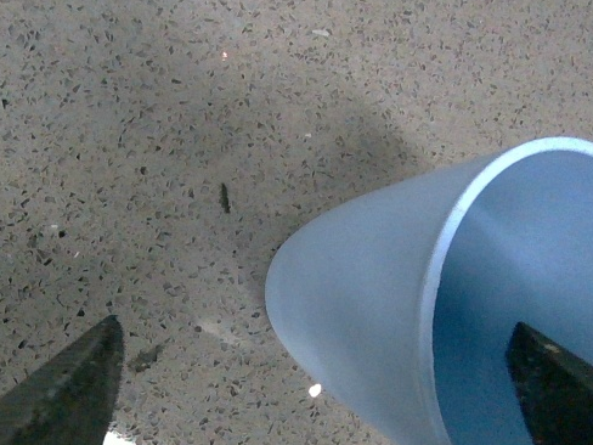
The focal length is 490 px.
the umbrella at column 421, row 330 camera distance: Umbrella not found
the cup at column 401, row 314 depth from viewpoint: 9 centimeters
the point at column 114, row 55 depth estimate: 16 centimeters
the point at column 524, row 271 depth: 15 centimeters
